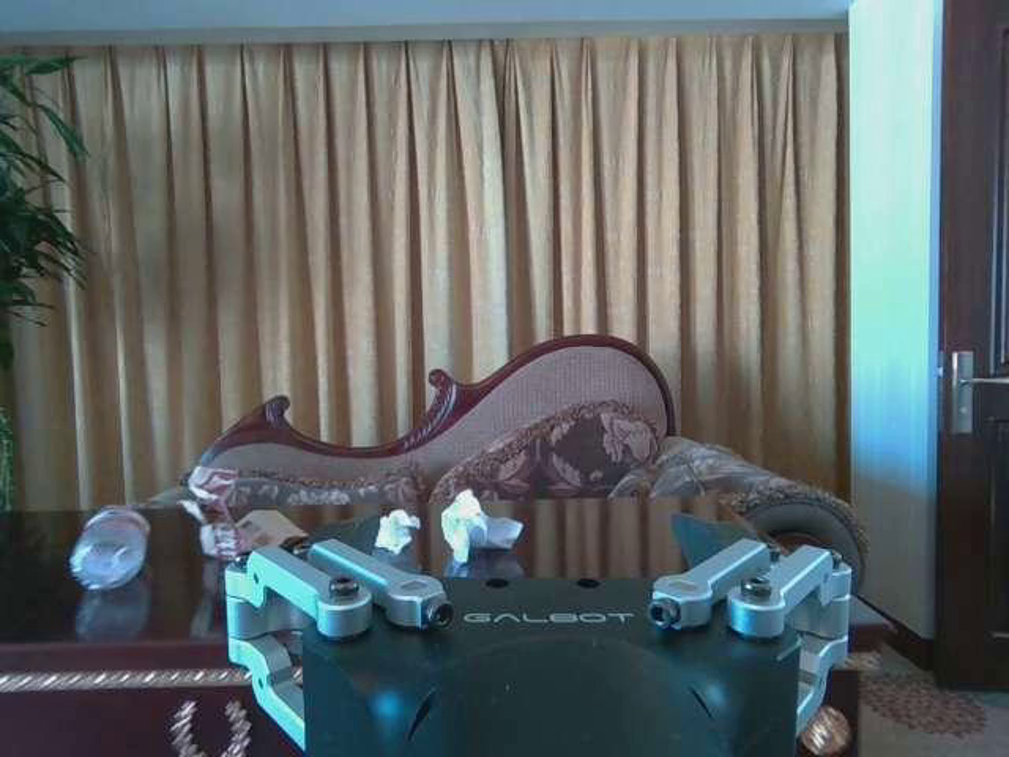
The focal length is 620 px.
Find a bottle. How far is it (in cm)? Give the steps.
Pixel: (107, 549)
Endpoints: (80, 534), (141, 564)
Apparent span = sqrt((141 - 80)^2 + (564 - 534)^2) = 68 px
Real span ≈ 6.7 cm
Depth = focal length * real span / apparent span = 620 * 6.7 / 68 = 61.1 cm
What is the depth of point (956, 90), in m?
1.734
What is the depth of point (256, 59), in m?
2.583
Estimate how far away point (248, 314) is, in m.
2.656
